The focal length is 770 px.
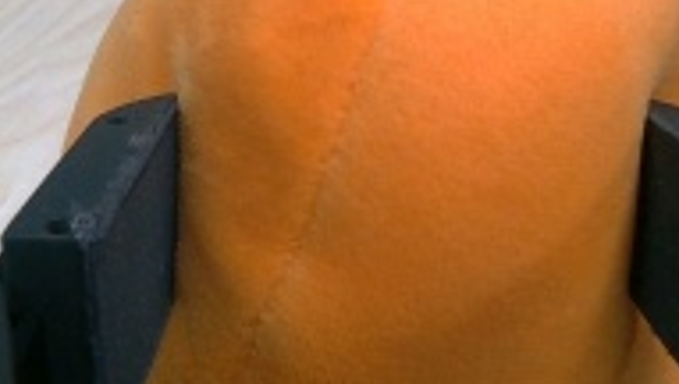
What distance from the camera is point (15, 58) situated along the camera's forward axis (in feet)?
0.823

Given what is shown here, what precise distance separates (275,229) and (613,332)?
0.140 feet

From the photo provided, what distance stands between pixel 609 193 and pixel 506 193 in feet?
0.043

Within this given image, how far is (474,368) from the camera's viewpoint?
8.9 cm

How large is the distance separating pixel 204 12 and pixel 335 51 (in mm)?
18

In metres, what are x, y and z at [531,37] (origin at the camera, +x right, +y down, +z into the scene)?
(0.020, -0.017, 0.081)

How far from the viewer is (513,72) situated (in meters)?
0.082

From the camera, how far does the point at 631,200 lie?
0.300 feet

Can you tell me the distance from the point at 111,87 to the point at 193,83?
0.024 m

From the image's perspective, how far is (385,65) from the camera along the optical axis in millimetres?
81

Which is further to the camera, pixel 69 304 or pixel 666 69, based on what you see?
pixel 666 69

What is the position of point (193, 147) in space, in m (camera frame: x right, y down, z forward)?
(-0.017, -0.005, 0.090)

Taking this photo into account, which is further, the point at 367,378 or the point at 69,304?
the point at 367,378

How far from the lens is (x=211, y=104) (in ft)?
0.287

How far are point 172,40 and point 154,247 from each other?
26 millimetres

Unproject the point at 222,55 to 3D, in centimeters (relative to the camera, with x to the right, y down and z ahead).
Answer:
(-1.3, -1.5, 8.6)

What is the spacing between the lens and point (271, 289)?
0.286 feet

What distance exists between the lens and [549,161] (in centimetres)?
8.4

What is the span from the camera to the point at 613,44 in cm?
8.4
